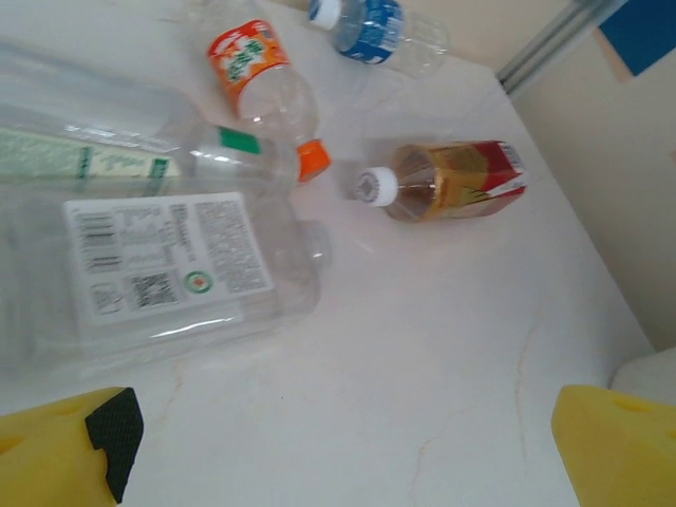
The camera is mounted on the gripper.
which way should the gripper go, right or left, to give the green-edged label @ column 236, row 139 more room?
[A] right
[B] left
=> [A]
Is your hand currently to the left of the white printed label @ column 153, row 256?
[A] Yes
[B] No
=> [B]
Relative to the photo, should the green-edged label @ column 236, row 139 be pushed down or up so it arrives at the white printed label @ column 153, row 256?
[A] up
[B] down
=> [B]
